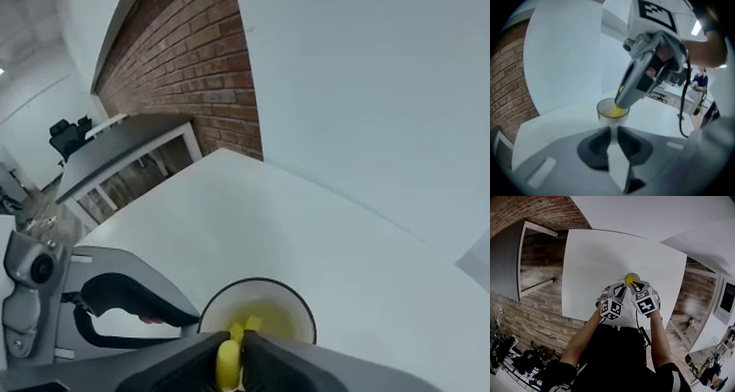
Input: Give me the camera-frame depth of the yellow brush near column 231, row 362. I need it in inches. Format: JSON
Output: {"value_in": 3.0}
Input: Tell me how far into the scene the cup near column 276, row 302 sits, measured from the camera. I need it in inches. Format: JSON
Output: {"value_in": 4.7}
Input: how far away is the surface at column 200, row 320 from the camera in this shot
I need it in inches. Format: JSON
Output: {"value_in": 4.3}
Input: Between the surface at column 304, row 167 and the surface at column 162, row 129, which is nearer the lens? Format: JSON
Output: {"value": "surface at column 304, row 167"}
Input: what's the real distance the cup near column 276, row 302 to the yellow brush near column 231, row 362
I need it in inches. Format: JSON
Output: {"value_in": 2.1}
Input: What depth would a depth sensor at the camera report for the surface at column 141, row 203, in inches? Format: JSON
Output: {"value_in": 15.5}
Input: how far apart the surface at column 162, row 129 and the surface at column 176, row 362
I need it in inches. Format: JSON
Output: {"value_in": 39.9}
